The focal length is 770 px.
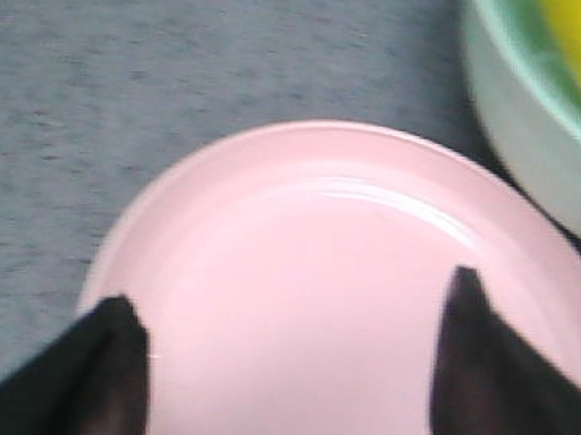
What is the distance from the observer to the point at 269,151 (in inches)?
12.29

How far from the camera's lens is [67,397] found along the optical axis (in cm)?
8.9

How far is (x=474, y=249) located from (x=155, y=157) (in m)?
0.138

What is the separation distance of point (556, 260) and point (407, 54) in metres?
0.127

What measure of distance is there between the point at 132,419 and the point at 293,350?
0.605ft

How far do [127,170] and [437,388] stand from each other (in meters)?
0.226

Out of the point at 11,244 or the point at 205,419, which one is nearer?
the point at 205,419

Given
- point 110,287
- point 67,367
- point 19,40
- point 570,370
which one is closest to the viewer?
point 67,367

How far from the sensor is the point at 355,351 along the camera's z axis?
29.5cm

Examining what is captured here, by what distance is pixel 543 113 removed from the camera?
0.244m

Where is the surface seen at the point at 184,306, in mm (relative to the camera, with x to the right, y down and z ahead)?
(-40, 33, 294)

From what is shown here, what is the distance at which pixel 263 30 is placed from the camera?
36.9 cm

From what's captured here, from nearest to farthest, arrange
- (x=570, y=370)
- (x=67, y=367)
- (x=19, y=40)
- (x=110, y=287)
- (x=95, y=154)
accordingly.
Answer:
(x=67, y=367) < (x=110, y=287) < (x=570, y=370) < (x=95, y=154) < (x=19, y=40)

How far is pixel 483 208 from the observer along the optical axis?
1.034 ft

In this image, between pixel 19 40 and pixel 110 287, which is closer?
pixel 110 287

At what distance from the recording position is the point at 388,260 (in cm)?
31.3

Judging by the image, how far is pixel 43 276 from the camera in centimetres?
29.7

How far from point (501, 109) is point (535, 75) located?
98mm

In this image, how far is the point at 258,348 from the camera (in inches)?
11.46

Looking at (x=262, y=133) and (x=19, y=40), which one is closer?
(x=262, y=133)

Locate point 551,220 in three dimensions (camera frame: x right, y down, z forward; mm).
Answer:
(113, 1, 333)

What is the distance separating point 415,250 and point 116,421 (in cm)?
22.5

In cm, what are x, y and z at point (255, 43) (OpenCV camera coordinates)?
(-1.7, -8.2, 36.4)
